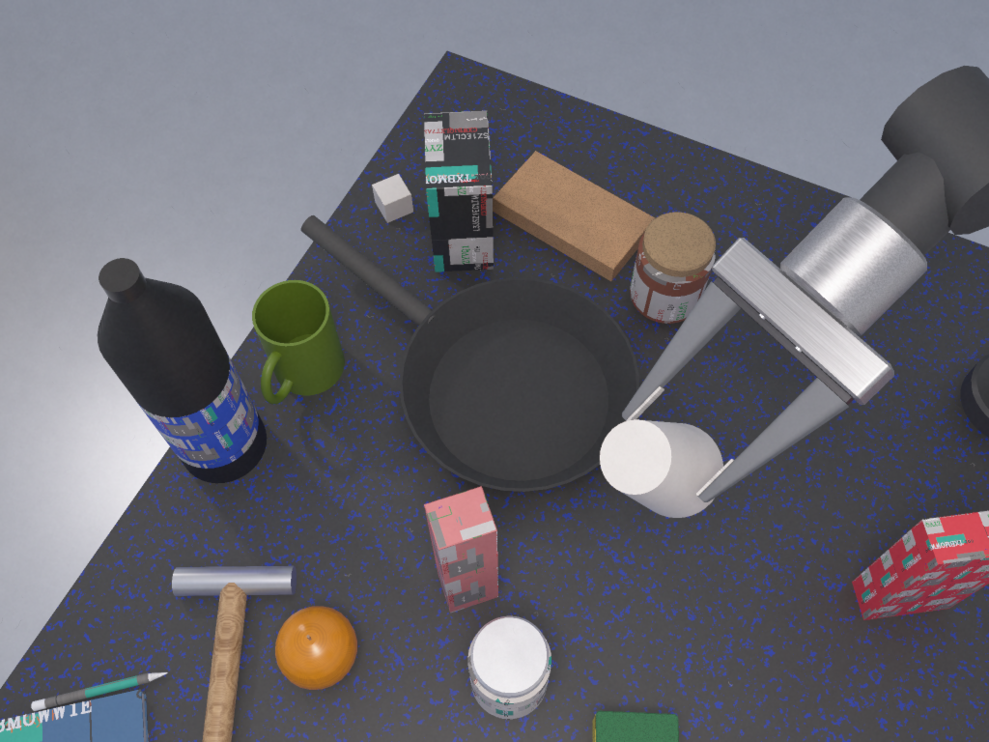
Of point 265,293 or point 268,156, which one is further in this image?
point 268,156

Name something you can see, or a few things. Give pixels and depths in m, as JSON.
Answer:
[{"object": "mug", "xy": [294, 323], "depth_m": 1.039}, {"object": "box", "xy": [465, 548], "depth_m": 0.775}]

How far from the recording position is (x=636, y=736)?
2.755 feet

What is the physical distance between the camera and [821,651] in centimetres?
91.0

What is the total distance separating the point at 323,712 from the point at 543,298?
18.31 inches

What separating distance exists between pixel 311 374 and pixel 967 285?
71.7 cm

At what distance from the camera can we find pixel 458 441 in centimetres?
100.6

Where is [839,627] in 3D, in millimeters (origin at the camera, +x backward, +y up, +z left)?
(-920, -238, -320)

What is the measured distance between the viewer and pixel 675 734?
33.08 inches

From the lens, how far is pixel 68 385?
179.9 cm

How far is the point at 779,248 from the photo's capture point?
1117 millimetres

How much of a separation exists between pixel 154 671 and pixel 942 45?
2.058 m

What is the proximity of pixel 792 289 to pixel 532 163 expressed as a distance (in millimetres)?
529

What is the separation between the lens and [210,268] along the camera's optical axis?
1.915 metres

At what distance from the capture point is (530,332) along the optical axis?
3.491 feet

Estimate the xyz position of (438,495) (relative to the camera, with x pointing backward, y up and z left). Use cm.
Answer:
(-98.4, -12.3, 5.5)

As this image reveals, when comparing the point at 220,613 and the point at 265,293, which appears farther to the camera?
the point at 265,293
